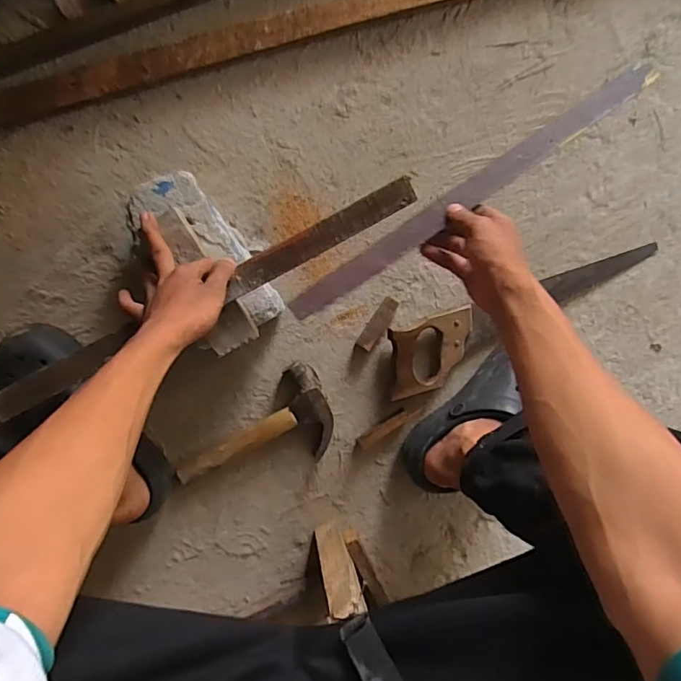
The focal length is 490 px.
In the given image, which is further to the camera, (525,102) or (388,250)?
(525,102)

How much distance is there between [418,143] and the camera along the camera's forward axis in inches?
25.89

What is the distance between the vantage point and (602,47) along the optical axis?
672mm

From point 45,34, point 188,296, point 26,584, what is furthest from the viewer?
point 45,34

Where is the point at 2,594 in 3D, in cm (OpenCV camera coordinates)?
(-16.1, 12.0, 23.3)

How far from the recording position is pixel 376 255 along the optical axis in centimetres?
52.0

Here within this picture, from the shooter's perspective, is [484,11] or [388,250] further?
[484,11]

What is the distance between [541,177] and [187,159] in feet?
1.581

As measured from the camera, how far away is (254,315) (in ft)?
1.910

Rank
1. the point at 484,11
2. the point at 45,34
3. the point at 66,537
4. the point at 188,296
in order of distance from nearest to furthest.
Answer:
the point at 66,537
the point at 188,296
the point at 45,34
the point at 484,11

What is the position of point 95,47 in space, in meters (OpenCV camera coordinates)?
(-0.315, -0.377, 0.596)

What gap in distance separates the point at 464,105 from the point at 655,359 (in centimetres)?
44.9

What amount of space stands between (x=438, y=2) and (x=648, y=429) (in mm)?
590

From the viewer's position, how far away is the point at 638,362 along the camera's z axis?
2.382 ft

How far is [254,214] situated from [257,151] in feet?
0.271

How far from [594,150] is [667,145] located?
10.6 centimetres

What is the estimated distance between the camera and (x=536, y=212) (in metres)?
0.686

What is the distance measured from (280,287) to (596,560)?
1.536 ft

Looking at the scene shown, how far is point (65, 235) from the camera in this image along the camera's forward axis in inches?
23.97

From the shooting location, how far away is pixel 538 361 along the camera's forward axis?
15.47 inches

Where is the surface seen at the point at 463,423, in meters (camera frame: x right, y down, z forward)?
(0.150, 0.100, 0.622)

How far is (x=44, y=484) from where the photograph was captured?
10.77 inches

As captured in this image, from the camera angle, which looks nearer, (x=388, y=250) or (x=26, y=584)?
(x=26, y=584)
